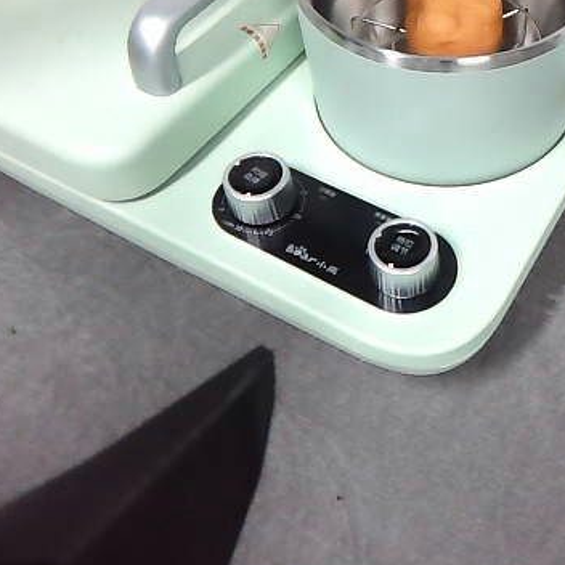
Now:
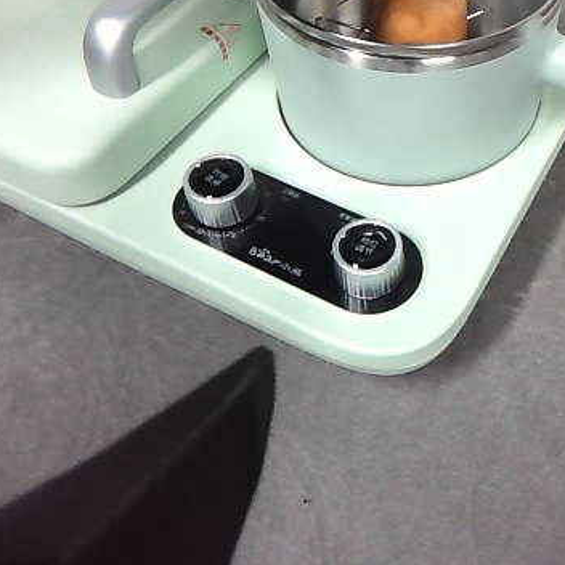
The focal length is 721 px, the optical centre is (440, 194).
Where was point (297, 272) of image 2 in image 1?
[333, 270]
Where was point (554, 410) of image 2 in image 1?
out of view
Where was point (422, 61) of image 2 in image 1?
[458, 62]
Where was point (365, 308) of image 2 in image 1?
[399, 308]
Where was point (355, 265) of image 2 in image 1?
[390, 265]
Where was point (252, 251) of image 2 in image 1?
[290, 249]
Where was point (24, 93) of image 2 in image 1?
[70, 91]
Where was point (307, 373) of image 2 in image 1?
[341, 371]
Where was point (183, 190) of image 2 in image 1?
[223, 187]
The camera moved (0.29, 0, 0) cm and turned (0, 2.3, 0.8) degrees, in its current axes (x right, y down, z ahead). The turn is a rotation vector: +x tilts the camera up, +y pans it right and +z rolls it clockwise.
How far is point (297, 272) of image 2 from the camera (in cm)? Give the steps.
Same point in image 1: (333, 270)
Lens distortion: small
With the camera's turn undone = (333, 270) rotated by (0, -2.3, -0.8) degrees = (304, 272)
Parallax in x = 304 - 297 = 7 px, too small to triangulate
Depth ≈ 34.2 cm
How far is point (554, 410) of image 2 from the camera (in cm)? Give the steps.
Same point in image 1: out of view, so can't triangulate
Depth ≈ 36.6 cm
